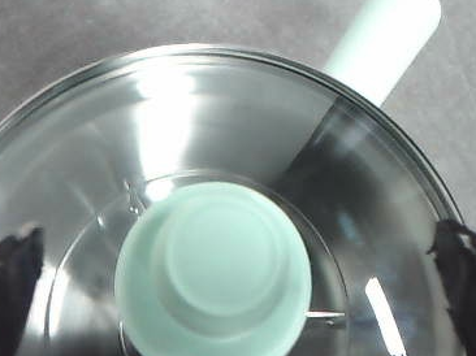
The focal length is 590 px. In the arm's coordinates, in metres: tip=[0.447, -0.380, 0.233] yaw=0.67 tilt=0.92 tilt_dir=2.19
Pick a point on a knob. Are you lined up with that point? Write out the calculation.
Knob: pixel (213, 281)
Spot straight below the gripper: (242, 251)
Gap right in the picture ~ -0.006 m
Gap up in the picture ~ -0.006 m
Picture right, in the arm's axes = (cos(yaw), sin(yaw)) = (cos(0.67), sin(0.67)) = (0.784, 0.621)
Picture up, in the arm's axes = (-sin(yaw), cos(yaw)) = (-0.621, 0.784)
Move = gap right * picture right + gap up * picture up = -0.006 * (0.784, 0.621) + (-0.006) * (-0.621, 0.784) = (-0.001, -0.008) m
Target = tip + move = (0.447, -0.380) + (-0.001, -0.008) = (0.446, -0.388) m
Distance to move = sqrt((-0.001)**2 + (-0.008)**2) = 0.008 m
Lined up (within 0.02 m)? 0.008 < 0.02, so yes
